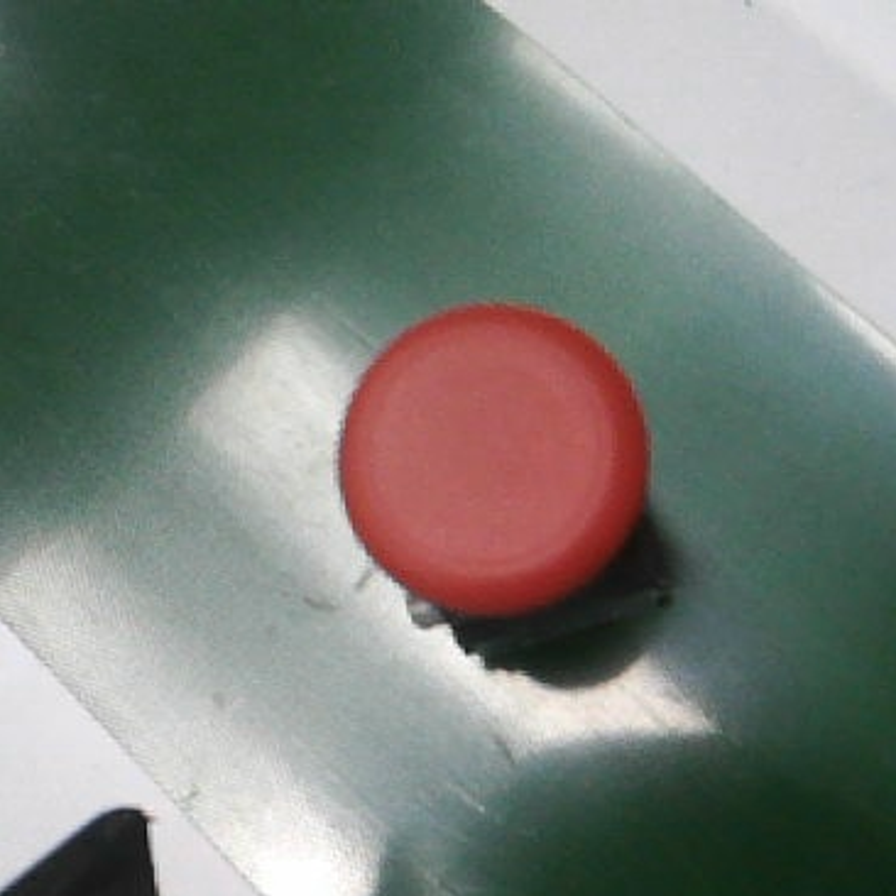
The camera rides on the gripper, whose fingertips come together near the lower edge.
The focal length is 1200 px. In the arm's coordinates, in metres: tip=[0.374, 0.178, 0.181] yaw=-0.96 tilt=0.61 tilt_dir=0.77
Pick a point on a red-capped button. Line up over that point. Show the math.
Red-capped button: at (493, 446)
Where the gripper would land: (615, 876)
Error right in the image: about -0.006 m
Error up in the image: about 0.048 m
Image right, in the arm's axes = (cos(yaw), sin(yaw)) = (cos(-0.96), sin(-0.96)) = (0.574, -0.819)
Image up, in the arm's axes = (-sin(yaw), cos(yaw)) = (0.819, 0.574)
Move = error right * image right + error up * image up = -0.006 * (0.574, -0.819) + 0.048 * (0.819, 0.574) = (0.036, 0.032) m
New position = tip + move = (0.374, 0.178) + (0.036, 0.032) = (0.410, 0.210) m
Length of the move = sqrt(0.036^2 + 0.032^2) = 0.048 m
Lined up before the move (within 0.02 m)? 0.048 >= 0.02, so no
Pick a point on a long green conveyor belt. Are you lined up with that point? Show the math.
Long green conveyor belt: at (96, 250)
Where the gripper would land: (615, 876)
Error right in the image: about -0.092 m
Error up in the image: about 0.117 m
Image right, in the arm's axes = (cos(yaw), sin(yaw)) = (cos(-0.96), sin(-0.96)) = (0.574, -0.819)
Image up, in the arm's axes = (-sin(yaw), cos(yaw)) = (0.819, 0.574)
Move = error right * image right + error up * image up = -0.092 * (0.574, -0.819) + 0.117 * (0.819, 0.574) = (0.043, 0.143) m
New position = tip + move = (0.374, 0.178) + (0.043, 0.143) = (0.417, 0.321) m
Length of the move = sqrt(0.043^2 + 0.143^2) = 0.149 m
Lined up (within 0.02 m)? 0.149 >= 0.02, so no
